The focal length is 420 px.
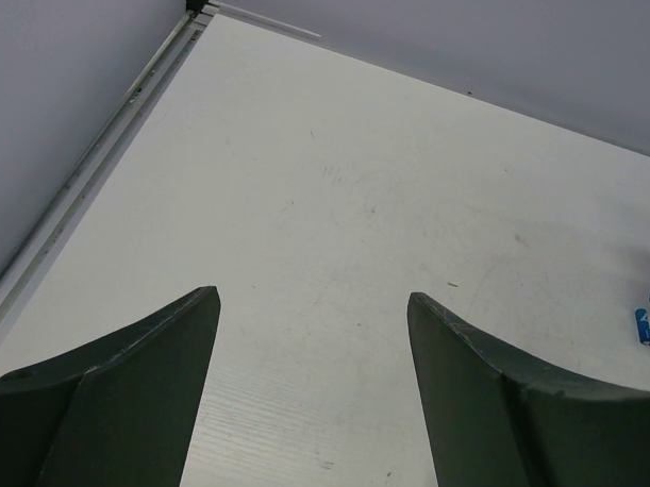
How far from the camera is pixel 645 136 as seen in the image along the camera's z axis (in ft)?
2.266

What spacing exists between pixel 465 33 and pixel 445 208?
0.293 meters

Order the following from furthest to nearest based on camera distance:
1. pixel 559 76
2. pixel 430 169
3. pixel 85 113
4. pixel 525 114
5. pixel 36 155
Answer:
pixel 525 114 → pixel 559 76 → pixel 430 169 → pixel 85 113 → pixel 36 155

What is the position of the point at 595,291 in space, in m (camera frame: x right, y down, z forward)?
(0.328, 0.059, 0.502)

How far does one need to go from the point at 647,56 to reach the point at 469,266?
0.427 meters

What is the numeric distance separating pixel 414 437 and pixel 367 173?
0.304 metres

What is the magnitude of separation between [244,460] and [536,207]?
47.2 centimetres

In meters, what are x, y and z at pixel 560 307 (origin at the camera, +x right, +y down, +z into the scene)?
(0.271, 0.074, 0.478)

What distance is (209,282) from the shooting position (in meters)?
0.403

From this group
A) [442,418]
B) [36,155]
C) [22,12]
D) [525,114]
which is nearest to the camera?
[442,418]

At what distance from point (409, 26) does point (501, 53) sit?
5.77 inches

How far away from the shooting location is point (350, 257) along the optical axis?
453mm

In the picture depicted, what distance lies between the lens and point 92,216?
1.355ft

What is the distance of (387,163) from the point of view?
54.2 centimetres

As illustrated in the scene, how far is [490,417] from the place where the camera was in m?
0.073

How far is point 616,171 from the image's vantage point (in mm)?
640

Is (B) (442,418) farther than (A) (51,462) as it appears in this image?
Yes

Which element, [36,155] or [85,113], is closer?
[36,155]

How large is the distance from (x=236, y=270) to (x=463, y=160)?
0.351m

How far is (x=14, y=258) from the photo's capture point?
40.0 cm

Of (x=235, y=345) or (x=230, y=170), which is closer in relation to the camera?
(x=235, y=345)

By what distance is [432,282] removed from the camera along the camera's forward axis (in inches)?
18.08

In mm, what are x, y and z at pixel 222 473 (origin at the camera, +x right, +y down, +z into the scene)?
(-80, 180, 321)
